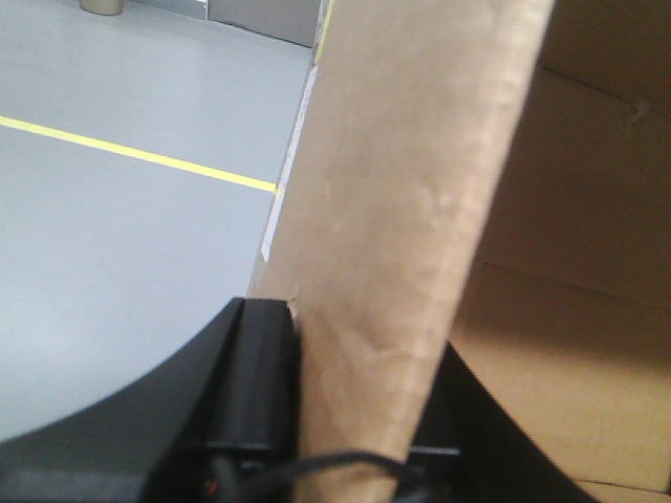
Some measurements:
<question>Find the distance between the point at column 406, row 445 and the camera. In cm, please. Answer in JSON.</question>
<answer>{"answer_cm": 6.7}</answer>
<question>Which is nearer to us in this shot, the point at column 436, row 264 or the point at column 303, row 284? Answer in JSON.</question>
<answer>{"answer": "point at column 436, row 264"}</answer>
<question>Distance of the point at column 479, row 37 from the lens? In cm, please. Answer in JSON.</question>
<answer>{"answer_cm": 6.9}</answer>
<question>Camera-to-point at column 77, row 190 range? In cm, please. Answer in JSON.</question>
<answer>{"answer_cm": 152.1}</answer>
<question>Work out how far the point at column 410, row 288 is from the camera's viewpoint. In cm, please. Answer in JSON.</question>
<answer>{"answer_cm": 7.0}</answer>
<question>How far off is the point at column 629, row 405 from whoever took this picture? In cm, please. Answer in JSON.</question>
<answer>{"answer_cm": 35.7}</answer>
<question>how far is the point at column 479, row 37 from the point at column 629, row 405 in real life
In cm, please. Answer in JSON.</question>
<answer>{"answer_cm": 37.4}</answer>
